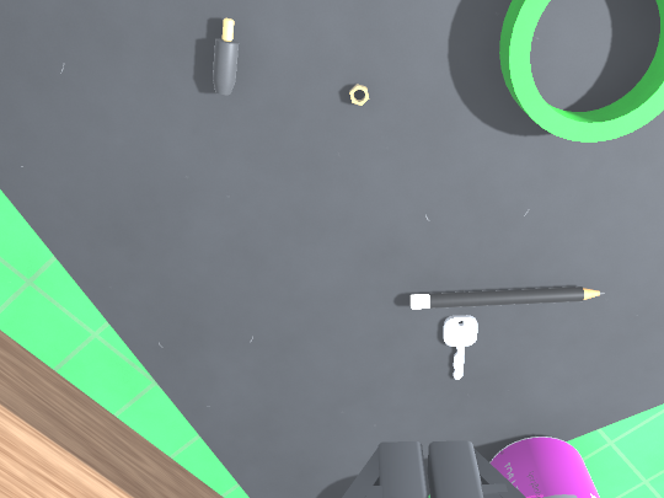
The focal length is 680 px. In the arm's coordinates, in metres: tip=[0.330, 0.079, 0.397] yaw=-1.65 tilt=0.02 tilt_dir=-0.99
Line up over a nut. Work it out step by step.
Nut: at (359, 101)
Spot straight below the gripper: (364, 79)
Error right in the image: about -0.003 m
Error up in the image: about -0.011 m
Image right, in the arm's axes = (cos(yaw), sin(yaw)) = (cos(-1.65), sin(-1.65)) = (-0.079, -0.997)
Image up, in the arm's axes = (-sin(yaw), cos(yaw)) = (0.997, -0.079)
Move = error right * image right + error up * image up = -0.003 * (-0.079, -0.997) + (-0.011) * (0.997, -0.079) = (-0.011, 0.004) m
Target = tip + move = (0.330, 0.079) + (-0.011, 0.004) = (0.319, 0.083) m
Length of the move = sqrt((-0.011)^2 + 0.004^2) = 0.012 m
Lined up before moving (within 0.02 m)? 0.012 < 0.02, so yes
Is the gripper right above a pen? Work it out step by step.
Pen: at (502, 298)
Spot straight below the gripper: (364, 79)
Error right in the image: about 0.085 m
Error up in the image: about -0.135 m
Image right, in the arm's axes = (cos(yaw), sin(yaw)) = (cos(-1.65), sin(-1.65)) = (-0.079, -0.997)
Image up, in the arm's axes = (-sin(yaw), cos(yaw)) = (0.997, -0.079)
Move = error right * image right + error up * image up = 0.085 * (-0.079, -0.997) + (-0.135) * (0.997, -0.079) = (-0.141, -0.074) m
Target = tip + move = (0.330, 0.079) + (-0.141, -0.074) = (0.189, 0.005) m
Length of the move = sqrt((-0.141)^2 + (-0.074)^2) = 0.159 m
Lined up (within 0.02 m)? 0.159 >= 0.02, so no
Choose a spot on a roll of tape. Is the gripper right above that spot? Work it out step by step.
Roll of tape: at (625, 108)
Spot straight below the gripper: (364, 79)
Error right in the image: about 0.141 m
Error up in the image: about -0.015 m
Image right, in the arm's axes = (cos(yaw), sin(yaw)) = (cos(-1.65), sin(-1.65)) = (-0.079, -0.997)
Image up, in the arm's axes = (-sin(yaw), cos(yaw)) = (0.997, -0.079)
Move = error right * image right + error up * image up = 0.141 * (-0.079, -0.997) + (-0.015) * (0.997, -0.079) = (-0.026, -0.139) m
Target = tip + move = (0.330, 0.079) + (-0.026, -0.139) = (0.304, -0.060) m
Length of the move = sqrt((-0.026)^2 + (-0.139)^2) = 0.141 m
Lined up (within 0.02 m)? 0.141 >= 0.02, so no
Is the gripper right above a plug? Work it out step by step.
Plug: at (225, 59)
Spot straight below the gripper: (364, 79)
Error right in the image: about -0.073 m
Error up in the image: about 0.013 m
Image right, in the arm's axes = (cos(yaw), sin(yaw)) = (cos(-1.65), sin(-1.65)) = (-0.079, -0.997)
Image up, in the arm's axes = (-sin(yaw), cos(yaw)) = (0.997, -0.079)
Move = error right * image right + error up * image up = -0.073 * (-0.079, -0.997) + 0.013 * (0.997, -0.079) = (0.019, 0.072) m
Target = tip + move = (0.330, 0.079) + (0.019, 0.072) = (0.349, 0.151) m
Length of the move = sqrt(0.019^2 + 0.072^2) = 0.074 m
Lined up (within 0.02 m)? 0.074 >= 0.02, so no
